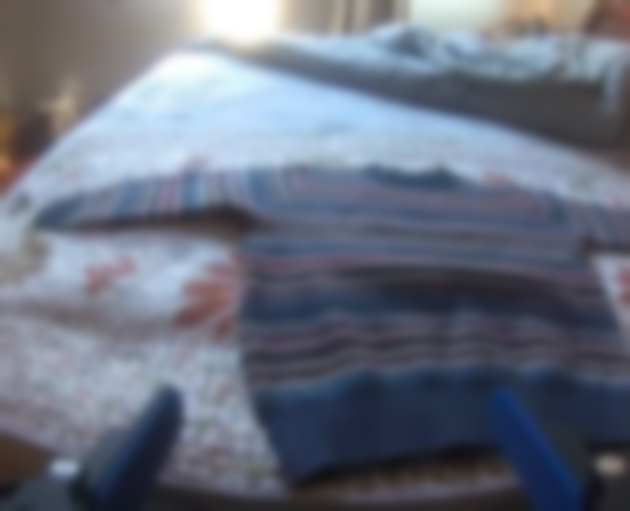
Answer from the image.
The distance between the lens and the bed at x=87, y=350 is 0.38m.
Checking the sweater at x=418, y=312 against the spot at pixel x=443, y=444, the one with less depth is the spot at pixel x=443, y=444.
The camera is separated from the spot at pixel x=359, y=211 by 0.58m.
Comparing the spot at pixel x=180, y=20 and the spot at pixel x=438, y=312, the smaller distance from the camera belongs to the spot at pixel x=438, y=312.
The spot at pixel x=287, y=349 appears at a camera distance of 0.39m.
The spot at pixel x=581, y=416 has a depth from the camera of 0.31m.
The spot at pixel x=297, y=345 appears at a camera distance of 0.40m.
